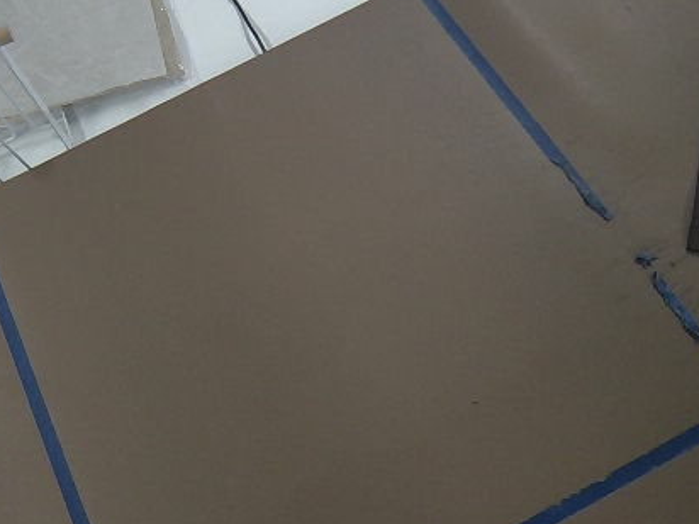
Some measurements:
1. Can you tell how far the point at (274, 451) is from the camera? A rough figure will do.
50 cm
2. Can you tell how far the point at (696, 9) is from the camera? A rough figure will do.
62 cm
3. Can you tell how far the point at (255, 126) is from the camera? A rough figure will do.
61 cm
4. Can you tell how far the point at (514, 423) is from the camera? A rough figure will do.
50 cm
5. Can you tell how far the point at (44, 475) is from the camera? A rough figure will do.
51 cm
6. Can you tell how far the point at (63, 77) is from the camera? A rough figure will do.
76 cm
